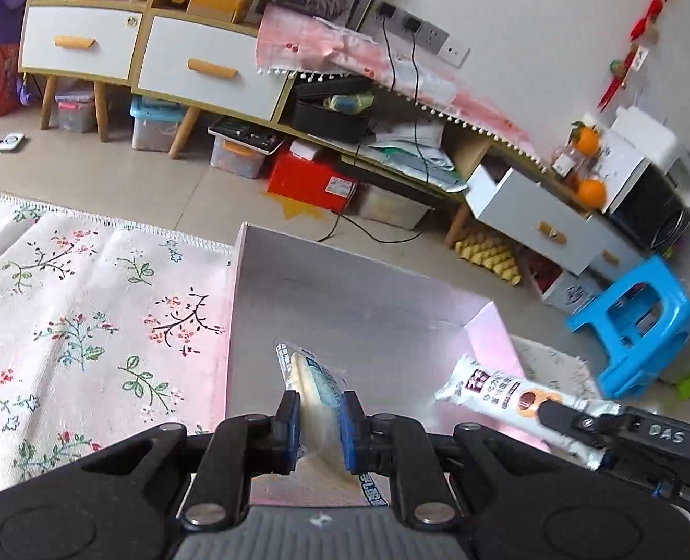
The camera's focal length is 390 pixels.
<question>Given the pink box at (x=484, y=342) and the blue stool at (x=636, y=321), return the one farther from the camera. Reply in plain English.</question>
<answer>The blue stool, I'd say.</answer>
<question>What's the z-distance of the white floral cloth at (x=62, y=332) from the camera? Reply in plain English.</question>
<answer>It's roughly 195mm from the lens.</answer>
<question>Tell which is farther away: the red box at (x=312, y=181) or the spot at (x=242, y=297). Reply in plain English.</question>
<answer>The farther one is the red box at (x=312, y=181).</answer>
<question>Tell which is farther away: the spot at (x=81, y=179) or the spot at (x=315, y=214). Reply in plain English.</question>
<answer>The spot at (x=315, y=214) sits farther back.</answer>
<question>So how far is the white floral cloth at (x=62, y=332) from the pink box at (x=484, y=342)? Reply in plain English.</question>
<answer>About 354mm, straight-line.</answer>
